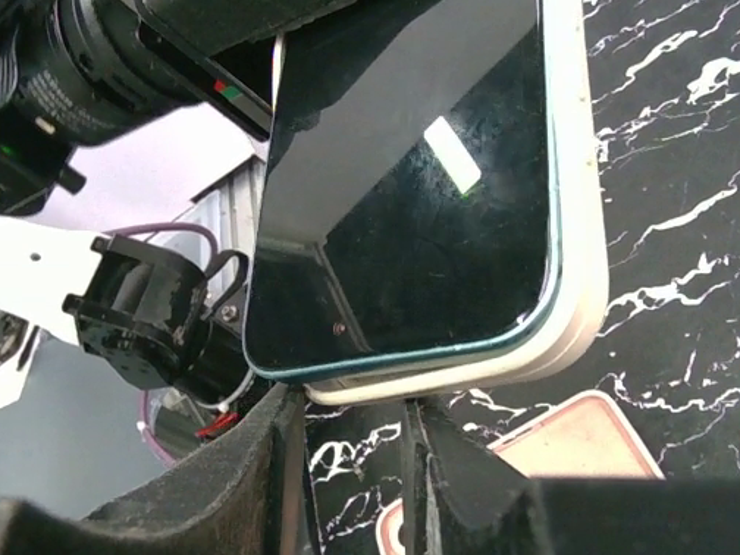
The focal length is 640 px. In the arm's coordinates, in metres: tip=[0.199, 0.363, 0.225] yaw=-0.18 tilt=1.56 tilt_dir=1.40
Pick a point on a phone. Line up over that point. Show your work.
Phone: pixel (426, 289)
Going straight down, the gripper lands at: (353, 393)
Gap right in the picture ≈ 0.035 m
Gap up in the picture ≈ -0.006 m (measured parallel to the ground, though from here the point appears above the landing spot)
Picture right, in the arm's axes = (cos(yaw), sin(yaw)) = (cos(-0.18), sin(-0.18)) = (0.984, -0.179)
Picture up, in the arm's axes = (-sin(yaw), cos(yaw)) = (0.179, 0.984)
Move = gap right × picture right + gap up × picture up = 0.035 × (0.984, -0.179) + (-0.006) × (0.179, 0.984) = (0.033, -0.012) m
Target = tip + move = (0.199, 0.363) + (0.033, -0.012) = (0.232, 0.351) m
Length of the move = √(0.033² + (-0.012)²) = 0.035 m
Lined up already (within 0.02 m)? 0.035 ≥ 0.02, so no
